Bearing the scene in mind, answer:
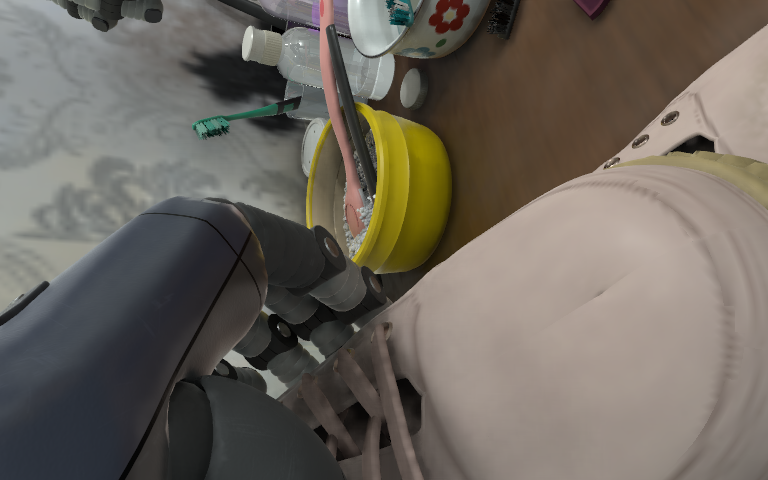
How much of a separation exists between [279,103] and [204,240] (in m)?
0.490

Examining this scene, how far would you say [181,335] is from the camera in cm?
10.0

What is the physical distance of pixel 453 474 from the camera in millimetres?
138

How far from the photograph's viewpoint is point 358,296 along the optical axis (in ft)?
0.637

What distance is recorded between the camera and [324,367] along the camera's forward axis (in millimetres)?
177

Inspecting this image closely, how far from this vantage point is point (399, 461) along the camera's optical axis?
14.2 cm

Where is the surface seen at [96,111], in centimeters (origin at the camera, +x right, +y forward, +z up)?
(-24.3, 53.7, 10.9)

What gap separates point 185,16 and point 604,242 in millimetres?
626

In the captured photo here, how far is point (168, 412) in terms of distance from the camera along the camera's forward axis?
0.092 metres

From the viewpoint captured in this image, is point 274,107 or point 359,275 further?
point 274,107

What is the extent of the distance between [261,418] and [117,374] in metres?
0.024

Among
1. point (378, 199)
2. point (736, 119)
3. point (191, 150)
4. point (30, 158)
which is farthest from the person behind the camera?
point (191, 150)

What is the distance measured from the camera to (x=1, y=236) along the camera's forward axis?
17.48 inches

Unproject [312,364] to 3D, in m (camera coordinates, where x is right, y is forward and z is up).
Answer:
(-0.024, 0.214, -0.042)

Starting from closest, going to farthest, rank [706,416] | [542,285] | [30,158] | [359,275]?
1. [706,416]
2. [542,285]
3. [359,275]
4. [30,158]

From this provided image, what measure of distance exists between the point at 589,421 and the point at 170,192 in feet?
1.532

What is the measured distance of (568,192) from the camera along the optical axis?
0.138m

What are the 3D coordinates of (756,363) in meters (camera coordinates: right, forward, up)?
(0.062, 0.105, -0.020)

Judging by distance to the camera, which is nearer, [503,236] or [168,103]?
[503,236]

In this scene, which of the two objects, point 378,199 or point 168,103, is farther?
point 168,103

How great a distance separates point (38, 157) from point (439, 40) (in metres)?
0.320

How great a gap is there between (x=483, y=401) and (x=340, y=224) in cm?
44.4

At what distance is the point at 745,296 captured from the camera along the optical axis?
10.6 centimetres
